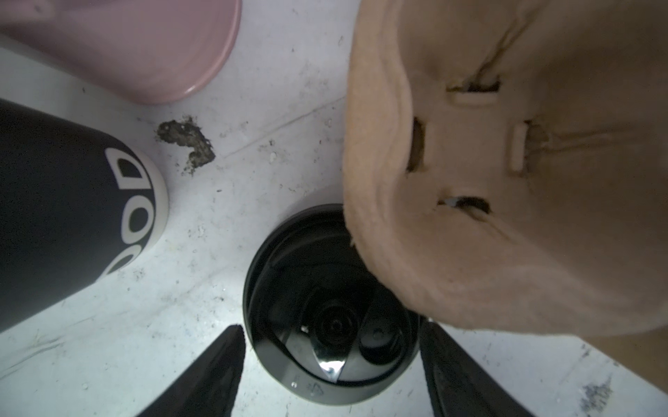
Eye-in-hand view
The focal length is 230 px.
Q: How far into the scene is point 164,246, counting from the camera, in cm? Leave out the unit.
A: 13
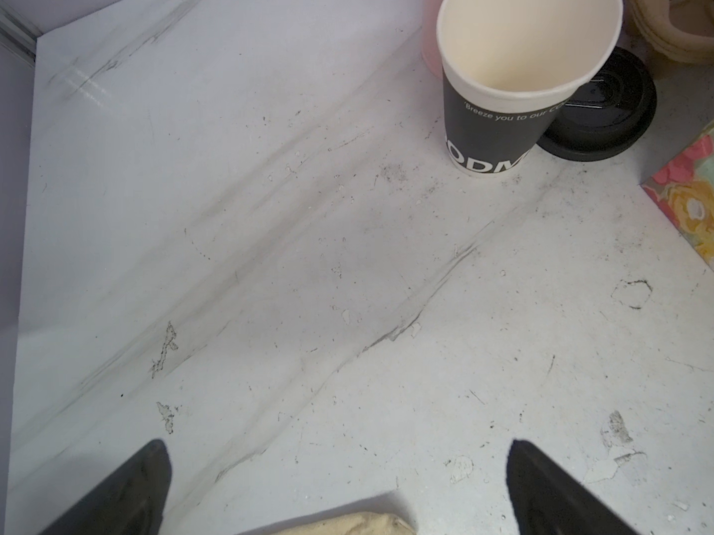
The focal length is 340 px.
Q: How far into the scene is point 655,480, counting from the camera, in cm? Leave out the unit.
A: 22
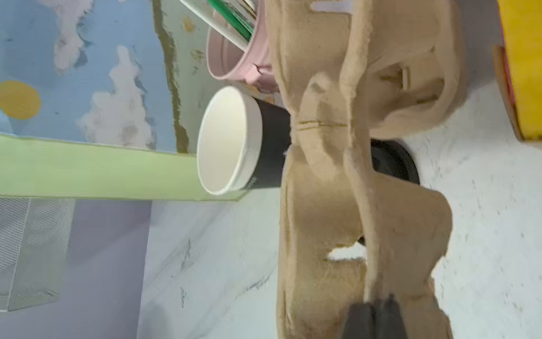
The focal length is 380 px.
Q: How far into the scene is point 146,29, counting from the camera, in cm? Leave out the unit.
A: 43
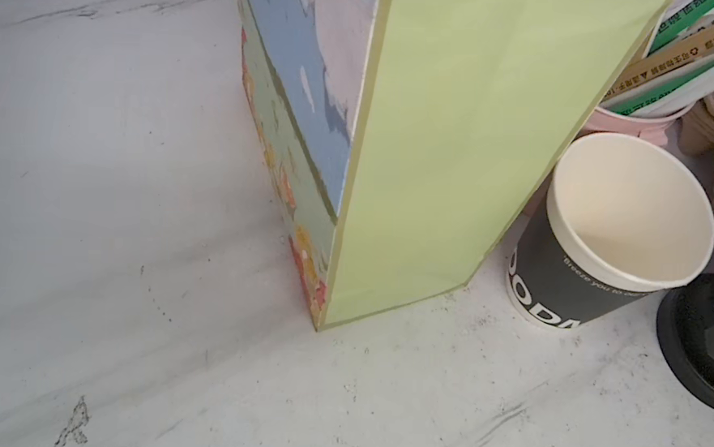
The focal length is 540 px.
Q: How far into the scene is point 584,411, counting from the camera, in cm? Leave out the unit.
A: 36
